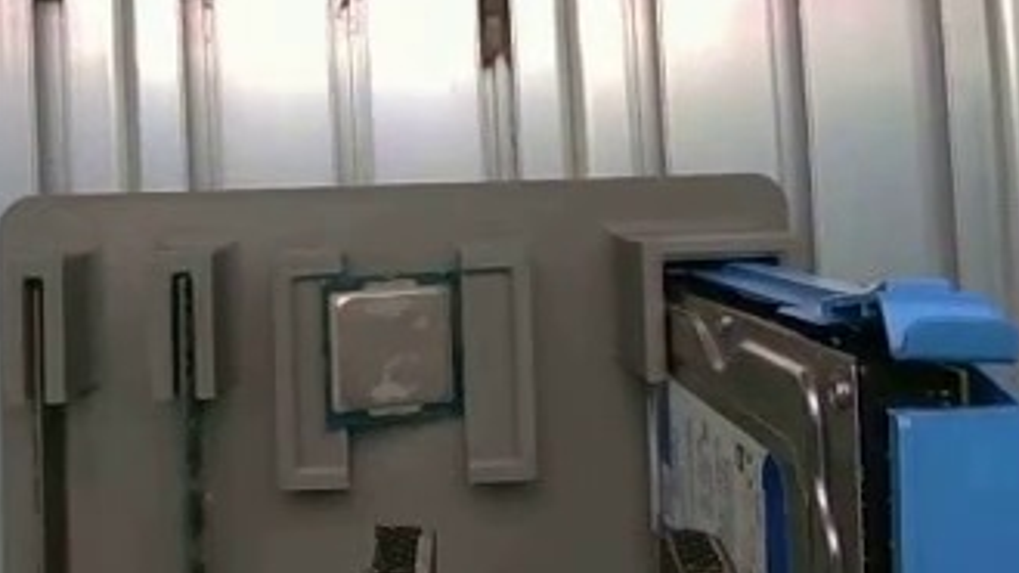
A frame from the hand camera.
Prompt: Distance of the disk at (769,404) from the lens, in millimeters?
Response: 211 mm from the camera.

Prompt: Before the grasp: does the chip at (391,348) fit within a 50 mm grip aperture?
Response: yes

Prompt: Looking at this photo, what's the depth of the grey holder at (103,233), in millimeters?
Response: Around 318 mm.

Prompt: How far is it from the disk at (769,404) over to the grey holder at (103,233), in millimeters?
Response: Best guess: 183 mm.

